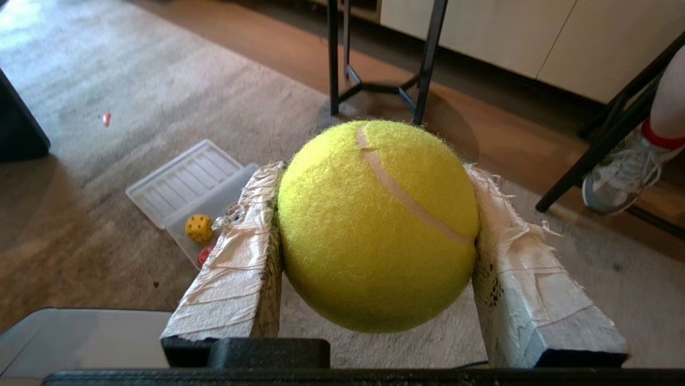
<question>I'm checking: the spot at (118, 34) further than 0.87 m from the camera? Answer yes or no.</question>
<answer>Yes</answer>
